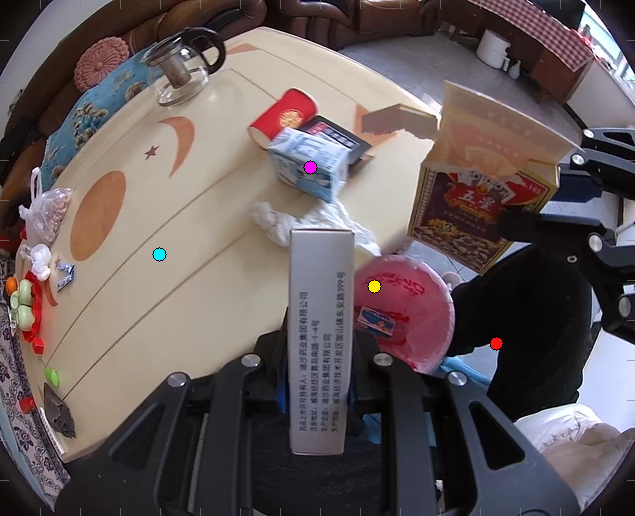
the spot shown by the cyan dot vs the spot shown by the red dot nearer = the spot shown by the cyan dot
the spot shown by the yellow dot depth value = 61.2 cm
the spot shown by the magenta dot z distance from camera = 24.4 cm
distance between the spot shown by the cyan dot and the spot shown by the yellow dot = 49.4 cm
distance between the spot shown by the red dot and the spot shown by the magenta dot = 48.8 cm
